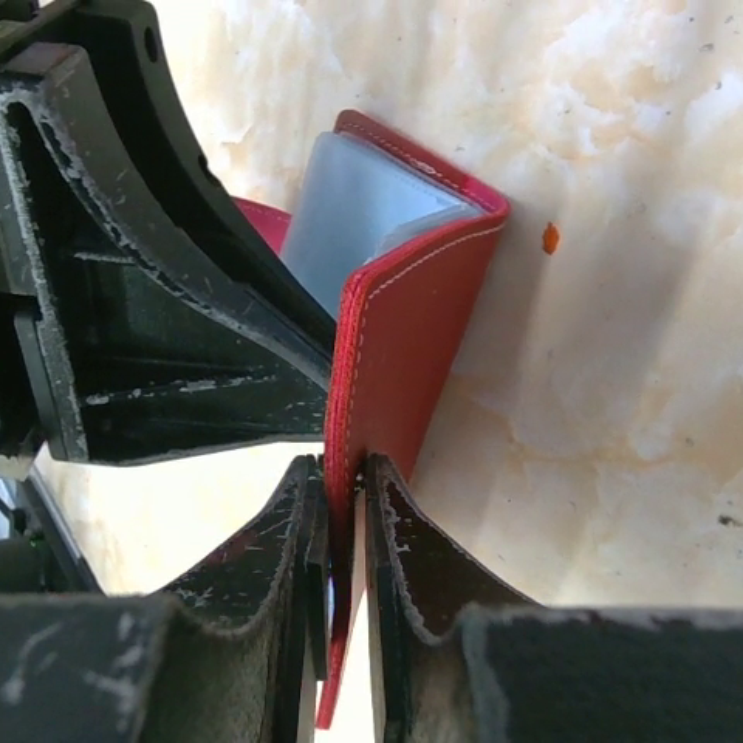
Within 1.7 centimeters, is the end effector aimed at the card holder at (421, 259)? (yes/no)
No
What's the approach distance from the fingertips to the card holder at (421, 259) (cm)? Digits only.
2.5
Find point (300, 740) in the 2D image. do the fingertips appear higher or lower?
Higher
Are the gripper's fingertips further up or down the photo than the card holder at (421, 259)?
Down
